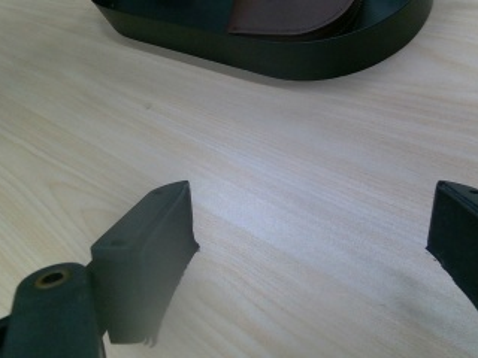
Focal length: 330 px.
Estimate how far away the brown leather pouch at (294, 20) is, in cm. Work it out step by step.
Real size ≈ 7.8 cm
Endpoints: (230, 20), (354, 20)
Apparent size = 354 - 230 = 124 px
Distance from the camera = focal length · real size / apparent size = 330 · 7.8 / 124 = 20.8 cm
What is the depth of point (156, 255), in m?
0.073
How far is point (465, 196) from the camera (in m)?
0.083
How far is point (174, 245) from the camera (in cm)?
8.5
